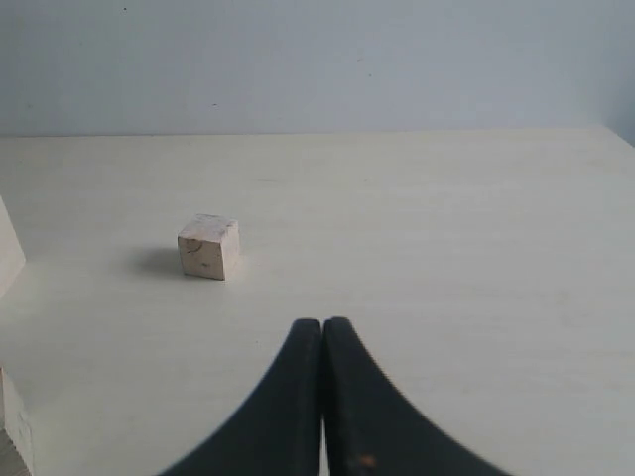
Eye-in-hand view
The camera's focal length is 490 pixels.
[request] Along the viewing direction, how far away is the spot at (469, 339)? Roughly is fine.
[reply] Around 36 centimeters.
[request] Along the viewing direction, how far away is the spot at (512, 19)? Roughly is fine.
[reply] Around 59 centimeters.
[request] Along the viewing direction, how far away is the spot at (598, 20)? Roughly is fine.
[reply] Around 60 centimeters.
[request] Along the viewing direction, how far away is the spot at (342, 279)? Roughly is fine.
[reply] Around 42 centimeters.
[request] Along the viewing direction, how far away is the spot at (184, 292)? Roughly is fine.
[reply] Around 40 centimeters.
[request] Along the viewing direction, how far away is the spot at (578, 164)? Roughly is fine.
[reply] Around 59 centimeters.
[request] How much distance separates the camera from the spot at (570, 191)? Roughly is fine.
[reply] Around 53 centimeters.
